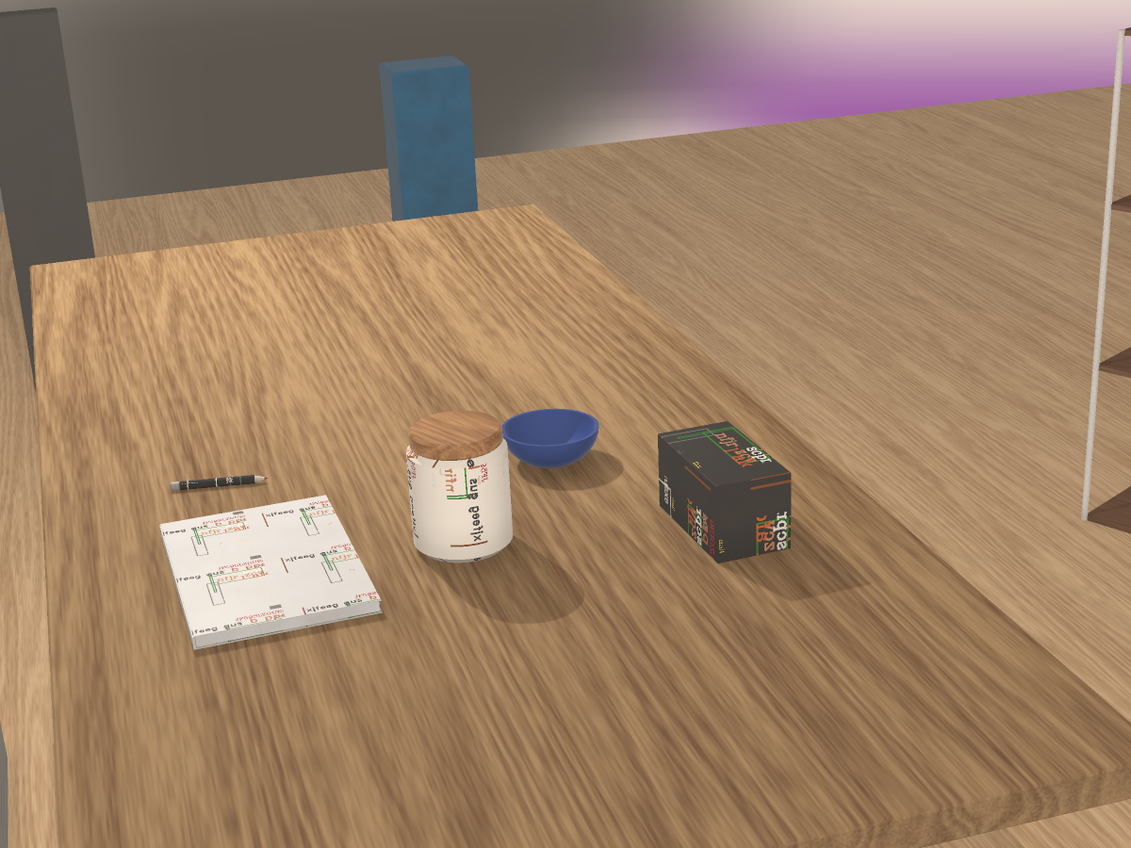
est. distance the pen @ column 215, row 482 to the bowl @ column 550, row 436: 0.3 m
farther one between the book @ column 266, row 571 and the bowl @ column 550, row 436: the bowl
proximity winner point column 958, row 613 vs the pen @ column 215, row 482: point column 958, row 613
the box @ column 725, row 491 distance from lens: 1.5 m
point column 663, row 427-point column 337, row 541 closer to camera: point column 337, row 541
